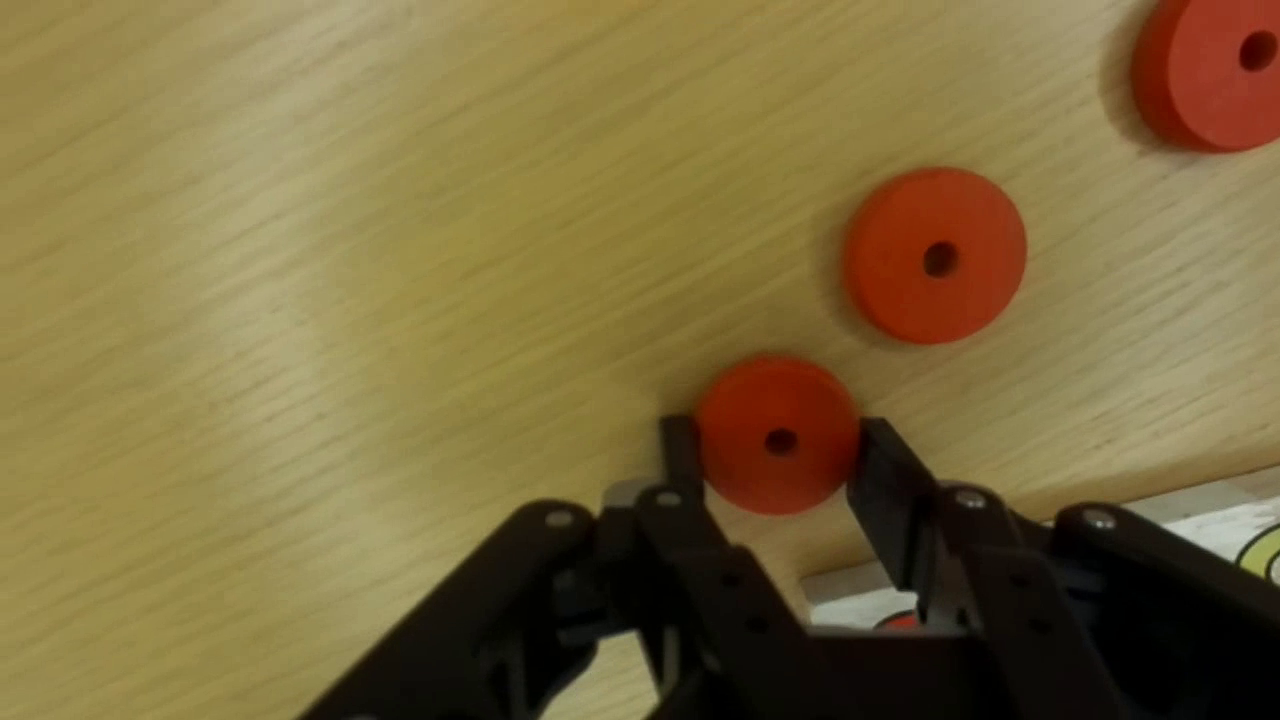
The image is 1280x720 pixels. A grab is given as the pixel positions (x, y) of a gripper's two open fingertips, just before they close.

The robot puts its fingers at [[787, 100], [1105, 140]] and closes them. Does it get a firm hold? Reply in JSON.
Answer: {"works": false, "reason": "misses"}

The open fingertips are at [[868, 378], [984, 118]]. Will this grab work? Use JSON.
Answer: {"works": true}

